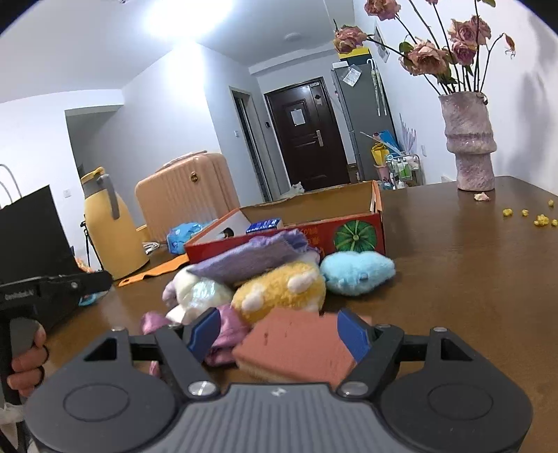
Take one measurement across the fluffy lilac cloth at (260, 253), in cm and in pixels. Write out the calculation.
True span ≈ 13.0 cm
Edge pixels: (205, 277), (305, 235)
Apparent span = sqrt((305 - 205)^2 + (277 - 235)^2) = 108 px
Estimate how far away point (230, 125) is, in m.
3.135
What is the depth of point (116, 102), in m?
2.738
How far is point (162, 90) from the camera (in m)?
2.630
